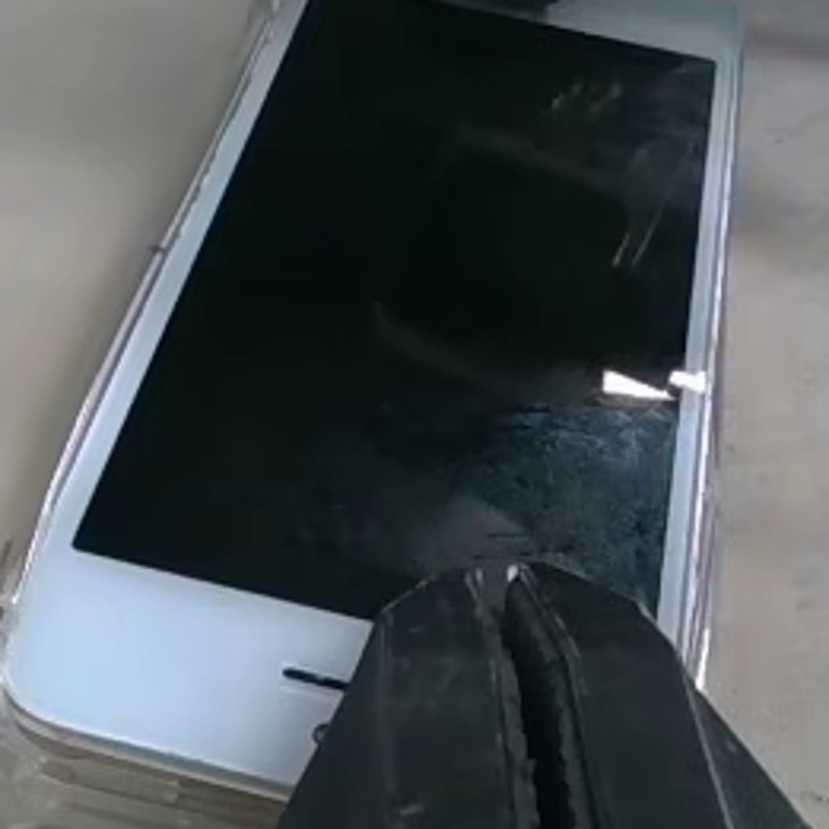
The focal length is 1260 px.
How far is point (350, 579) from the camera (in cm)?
10.9
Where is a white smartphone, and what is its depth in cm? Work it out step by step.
Position in the image: (420, 341)
Edges: (133, 318), (712, 434)
Size in the image = sqrt((712 - 133)**2 + (434 - 318)**2) = 591 px
True size ~ 5.9 cm
Distance from the camera = focal length * true size / size in the image = 1260 * 5.9 / 591 = 12.6 cm
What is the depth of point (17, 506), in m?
0.119
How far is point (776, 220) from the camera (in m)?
0.160
